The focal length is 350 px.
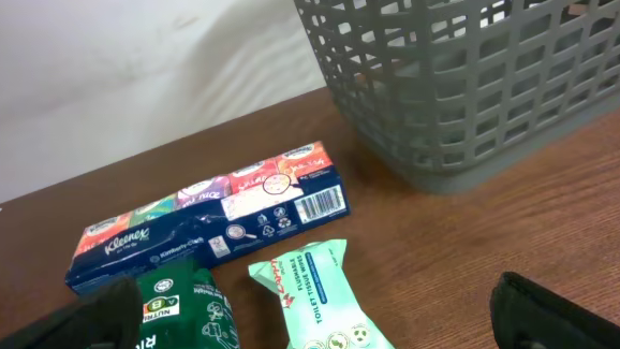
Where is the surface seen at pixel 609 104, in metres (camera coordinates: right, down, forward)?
(0.310, -0.072, 0.344)

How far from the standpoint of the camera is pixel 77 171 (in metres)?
0.611

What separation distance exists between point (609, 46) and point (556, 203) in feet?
0.455

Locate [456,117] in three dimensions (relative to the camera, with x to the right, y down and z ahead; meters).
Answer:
(0.114, -0.044, 0.266)

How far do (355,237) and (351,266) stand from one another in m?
0.033

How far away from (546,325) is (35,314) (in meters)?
0.459

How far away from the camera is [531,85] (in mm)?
271

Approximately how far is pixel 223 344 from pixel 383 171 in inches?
9.51

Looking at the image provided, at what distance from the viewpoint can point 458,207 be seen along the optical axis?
1.043 ft

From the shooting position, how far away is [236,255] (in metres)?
0.342

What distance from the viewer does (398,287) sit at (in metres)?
0.273

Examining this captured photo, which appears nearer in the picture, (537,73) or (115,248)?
(537,73)

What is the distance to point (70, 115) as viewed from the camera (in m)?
0.561

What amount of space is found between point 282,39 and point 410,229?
393 mm

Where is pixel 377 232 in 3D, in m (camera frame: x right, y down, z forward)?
(0.063, 0.054, 0.323)

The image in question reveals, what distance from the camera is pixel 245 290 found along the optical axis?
31.4 centimetres

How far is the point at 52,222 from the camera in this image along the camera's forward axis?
1.672 feet

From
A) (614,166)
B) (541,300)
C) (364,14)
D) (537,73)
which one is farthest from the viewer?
(614,166)

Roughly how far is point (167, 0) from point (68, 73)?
188 mm

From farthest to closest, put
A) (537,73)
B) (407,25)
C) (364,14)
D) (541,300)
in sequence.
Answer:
(537,73), (364,14), (407,25), (541,300)

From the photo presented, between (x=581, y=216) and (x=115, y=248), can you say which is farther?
(x=115, y=248)

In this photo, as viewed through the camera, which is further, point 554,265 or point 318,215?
point 318,215

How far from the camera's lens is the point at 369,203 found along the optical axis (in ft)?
1.166
